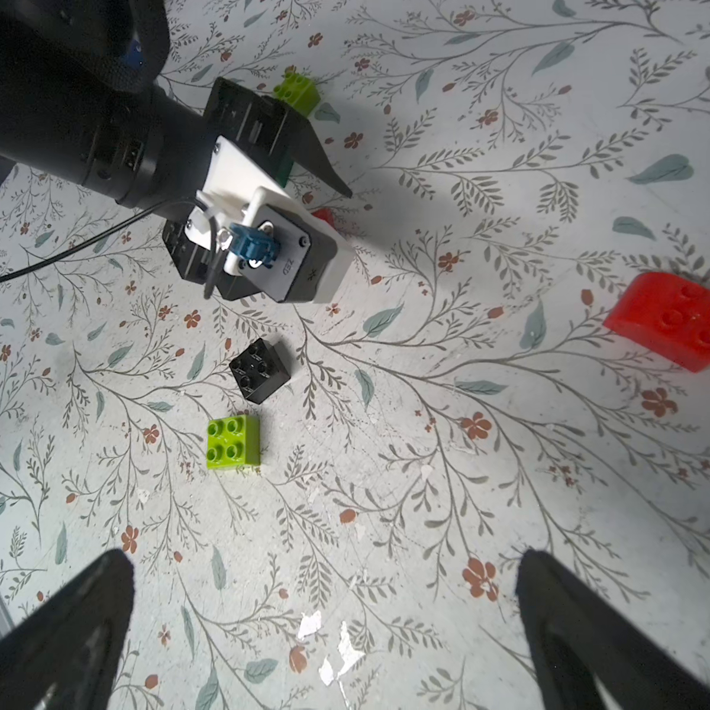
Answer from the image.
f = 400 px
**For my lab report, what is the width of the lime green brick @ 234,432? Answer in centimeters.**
3.7 centimetres

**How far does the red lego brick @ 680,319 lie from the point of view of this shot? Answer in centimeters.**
19.7 centimetres

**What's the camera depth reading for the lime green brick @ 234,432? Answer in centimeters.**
27.4 centimetres

